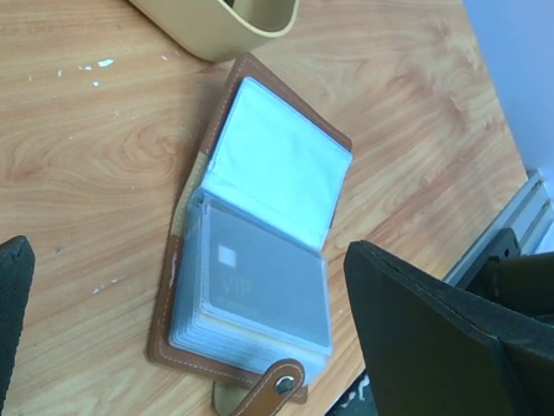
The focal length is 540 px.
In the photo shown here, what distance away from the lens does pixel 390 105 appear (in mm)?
460

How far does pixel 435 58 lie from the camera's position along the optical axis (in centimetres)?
57.2

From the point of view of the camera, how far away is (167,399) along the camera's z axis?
0.741 feet

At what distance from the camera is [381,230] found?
402mm

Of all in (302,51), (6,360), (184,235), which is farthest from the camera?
(302,51)

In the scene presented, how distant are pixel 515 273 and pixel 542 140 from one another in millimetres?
329

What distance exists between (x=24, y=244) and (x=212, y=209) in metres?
0.120

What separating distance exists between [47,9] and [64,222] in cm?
9.5

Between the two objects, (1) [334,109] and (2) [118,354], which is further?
(1) [334,109]

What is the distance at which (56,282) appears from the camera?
0.643 feet

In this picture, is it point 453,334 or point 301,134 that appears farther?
point 301,134

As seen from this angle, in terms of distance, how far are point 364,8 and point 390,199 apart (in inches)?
6.76

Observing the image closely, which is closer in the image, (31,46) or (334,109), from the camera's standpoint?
(31,46)

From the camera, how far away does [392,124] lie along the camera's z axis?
45.7 cm

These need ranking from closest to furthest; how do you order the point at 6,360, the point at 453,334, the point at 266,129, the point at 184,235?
the point at 453,334, the point at 6,360, the point at 184,235, the point at 266,129

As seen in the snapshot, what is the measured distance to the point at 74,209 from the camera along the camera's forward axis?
209mm

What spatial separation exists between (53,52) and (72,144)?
4.1 centimetres

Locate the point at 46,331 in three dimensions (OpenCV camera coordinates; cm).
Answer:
(-8.5, 4.6, 18.9)

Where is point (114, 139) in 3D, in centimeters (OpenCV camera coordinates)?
(-7.3, -3.1, 23.1)

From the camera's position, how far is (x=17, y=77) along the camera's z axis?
200mm

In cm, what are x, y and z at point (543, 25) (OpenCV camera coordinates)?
(32.5, -22.7, 70.5)

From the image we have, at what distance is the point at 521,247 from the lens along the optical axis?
63.7 cm

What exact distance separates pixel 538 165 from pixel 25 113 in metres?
0.723
